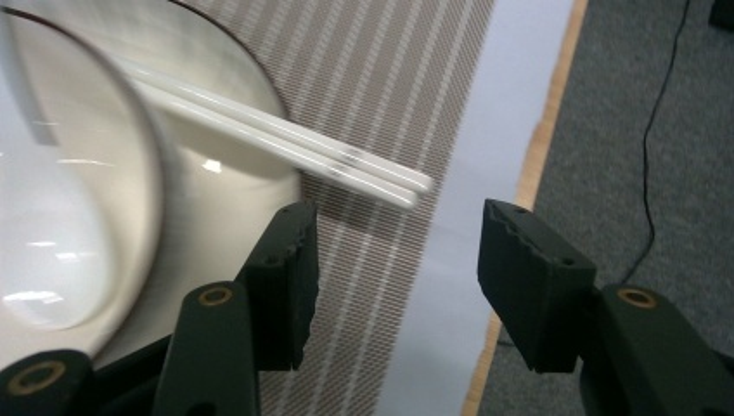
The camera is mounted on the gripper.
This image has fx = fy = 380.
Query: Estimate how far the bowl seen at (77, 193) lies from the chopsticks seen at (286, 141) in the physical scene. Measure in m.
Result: 0.092 meters.
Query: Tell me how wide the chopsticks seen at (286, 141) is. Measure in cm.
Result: 1.3 centimeters.
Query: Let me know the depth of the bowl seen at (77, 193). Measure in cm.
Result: 15.3 centimeters.
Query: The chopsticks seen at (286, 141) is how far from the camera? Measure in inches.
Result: 5.4 inches.
